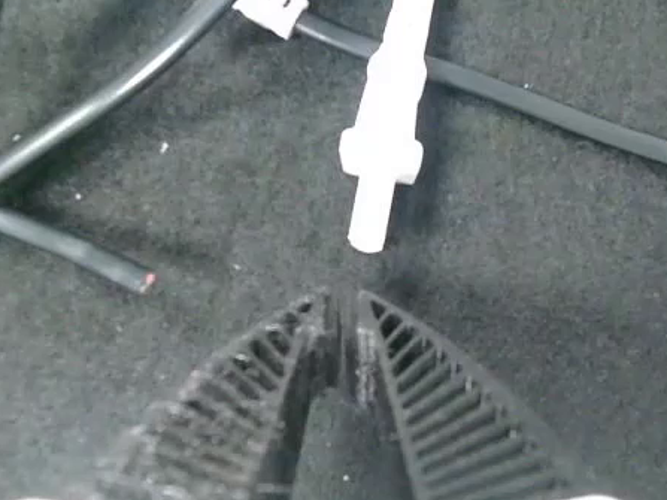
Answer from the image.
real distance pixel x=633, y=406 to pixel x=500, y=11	84 millimeters.
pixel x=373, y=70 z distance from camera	127 millimeters.
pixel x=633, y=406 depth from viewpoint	132 millimeters.
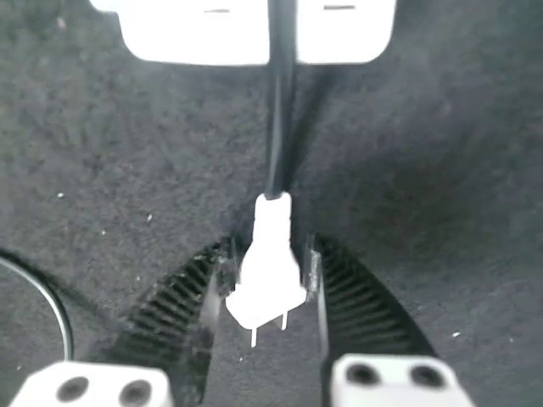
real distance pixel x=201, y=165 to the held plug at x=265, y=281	40 millimeters.
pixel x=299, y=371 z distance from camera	154 millimeters.
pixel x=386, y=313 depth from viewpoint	93 millimeters.
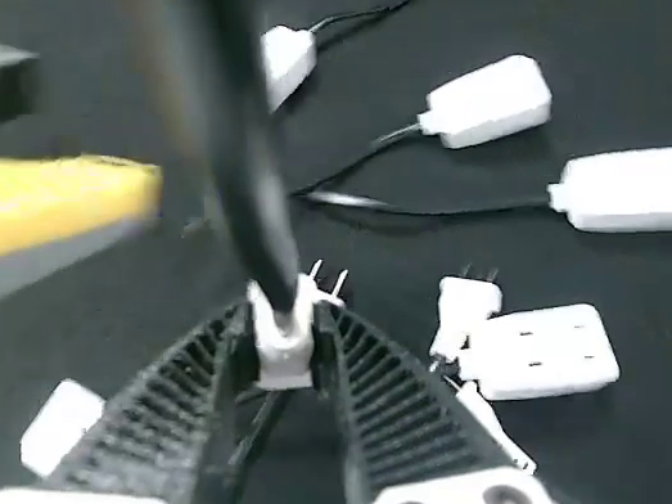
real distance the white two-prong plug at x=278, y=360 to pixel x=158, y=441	40 millimeters.
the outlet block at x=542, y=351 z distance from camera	220 millimeters.
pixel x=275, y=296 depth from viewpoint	100 millimeters.
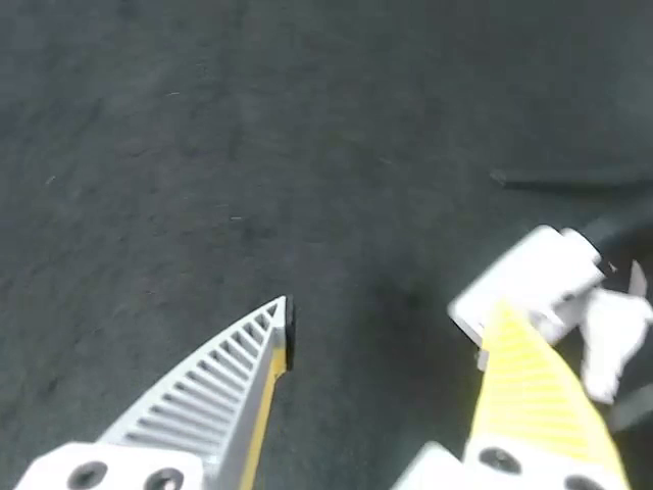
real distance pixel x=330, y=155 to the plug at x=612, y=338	131 millimeters.
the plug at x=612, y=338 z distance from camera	174 millimeters.
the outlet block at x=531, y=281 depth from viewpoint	173 millimeters.
